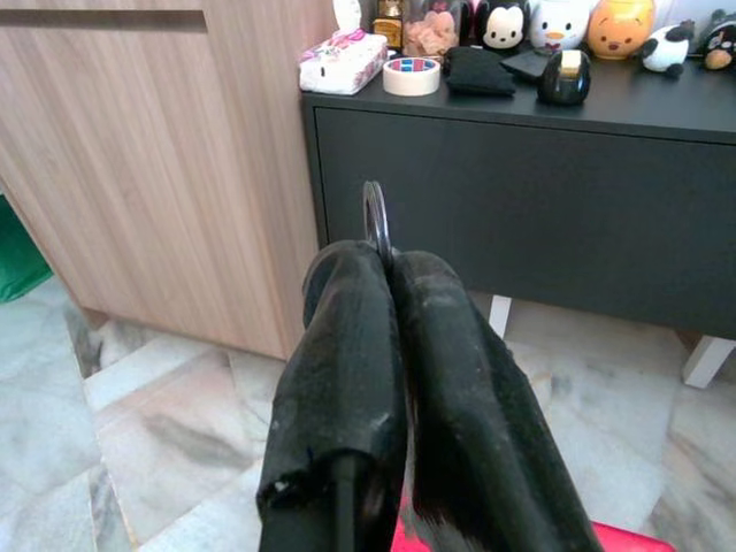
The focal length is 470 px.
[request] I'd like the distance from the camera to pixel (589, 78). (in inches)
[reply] 26.5 inches
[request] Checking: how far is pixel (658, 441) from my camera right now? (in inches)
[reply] 34.2 inches
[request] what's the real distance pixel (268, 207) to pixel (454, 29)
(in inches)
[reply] 18.9 inches
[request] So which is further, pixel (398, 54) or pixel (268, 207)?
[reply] Pixel (398, 54)
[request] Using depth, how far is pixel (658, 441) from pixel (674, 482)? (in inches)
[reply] 3.0 inches
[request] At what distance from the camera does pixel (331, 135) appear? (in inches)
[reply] 30.8 inches
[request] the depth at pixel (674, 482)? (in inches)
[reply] 31.9 inches
